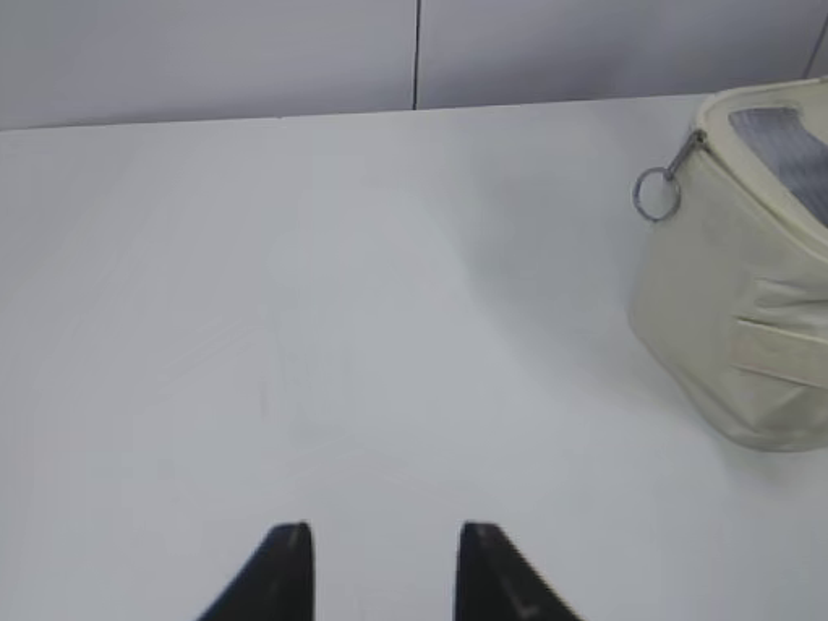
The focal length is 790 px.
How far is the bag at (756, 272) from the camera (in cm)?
42.8
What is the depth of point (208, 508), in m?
0.42
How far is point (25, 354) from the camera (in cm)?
49.4
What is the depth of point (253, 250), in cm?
56.5
